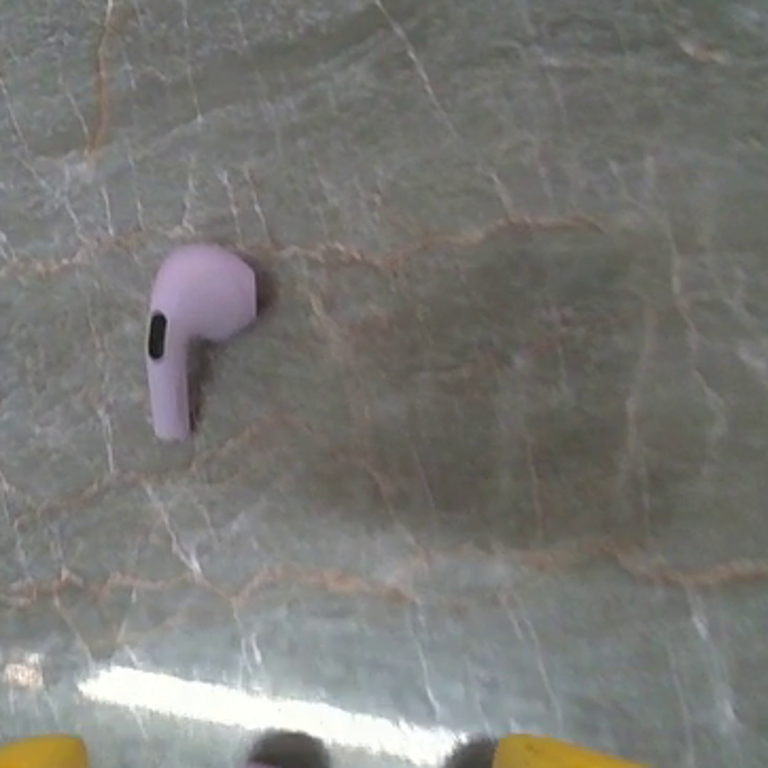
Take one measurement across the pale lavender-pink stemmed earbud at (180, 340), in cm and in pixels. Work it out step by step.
Real span: about 2.5 cm
Edge pixels: (151, 392), (229, 254)
Span in pixels = sqrt((229 - 151)^2 + (392 - 254)^2) = 159 px
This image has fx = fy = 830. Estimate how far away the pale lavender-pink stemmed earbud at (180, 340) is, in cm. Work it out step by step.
Distance = focal length * real span / span in pixels = 830 * 2.5 / 159 = 13.1 cm
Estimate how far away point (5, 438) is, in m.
0.154
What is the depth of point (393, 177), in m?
0.128
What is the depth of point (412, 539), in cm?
13.6
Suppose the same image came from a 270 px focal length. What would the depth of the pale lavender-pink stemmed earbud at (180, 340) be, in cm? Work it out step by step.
Distance = focal length * real span / span in pixels = 270 * 2.5 / 159 = 4.2 cm
